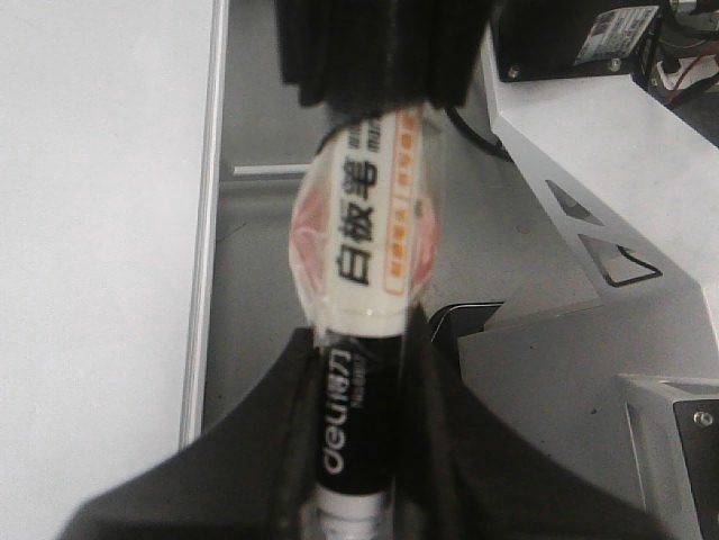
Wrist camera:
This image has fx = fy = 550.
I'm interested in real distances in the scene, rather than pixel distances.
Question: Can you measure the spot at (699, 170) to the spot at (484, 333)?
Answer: ~43.0 centimeters

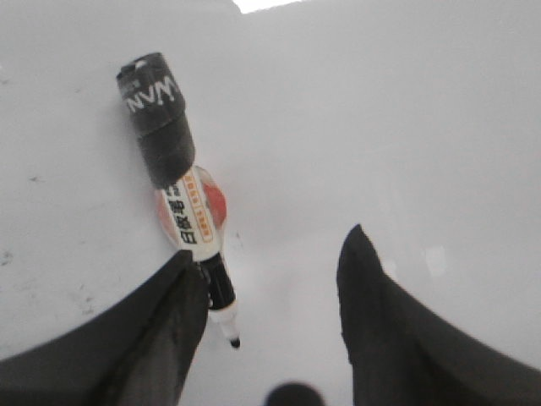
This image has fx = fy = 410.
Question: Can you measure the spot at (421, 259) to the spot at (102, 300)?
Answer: ~16.1 centimeters

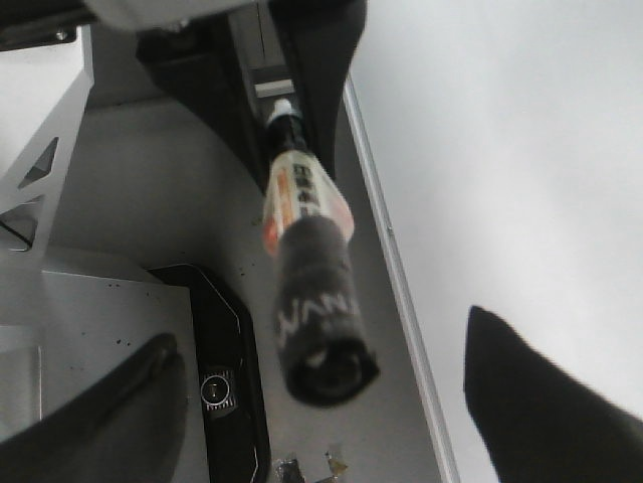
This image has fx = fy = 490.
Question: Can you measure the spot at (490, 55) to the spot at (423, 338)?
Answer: ~22.2 centimeters

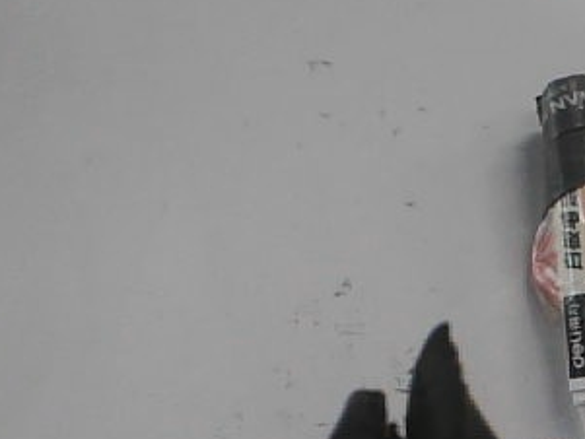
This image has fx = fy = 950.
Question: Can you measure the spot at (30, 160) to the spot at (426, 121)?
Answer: ~15.6 centimeters

